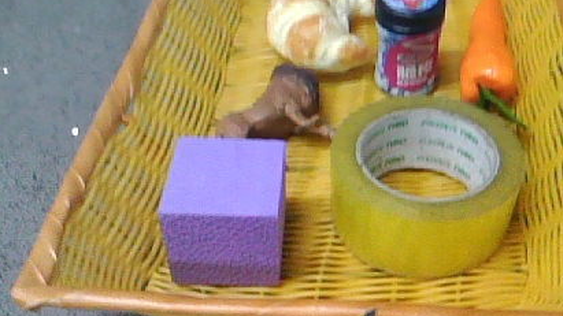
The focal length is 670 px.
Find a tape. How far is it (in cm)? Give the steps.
Position in the image: (408, 235)
Edges: (332, 186), (519, 186)
Apparent size = 519 - 332 = 187 px
Real size ≈ 10.2 cm
Depth = focal length · real size / apparent size = 670 · 10.2 / 187 = 36.5 cm
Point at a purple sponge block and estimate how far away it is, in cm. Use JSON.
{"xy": [222, 203], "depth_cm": 33.6}
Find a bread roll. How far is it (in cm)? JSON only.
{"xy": [311, 11], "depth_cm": 49.6}
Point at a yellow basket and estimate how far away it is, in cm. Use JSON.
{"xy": [202, 59], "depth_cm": 50.1}
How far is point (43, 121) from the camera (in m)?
0.500
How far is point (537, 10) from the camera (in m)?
0.499
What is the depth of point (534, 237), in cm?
39.1
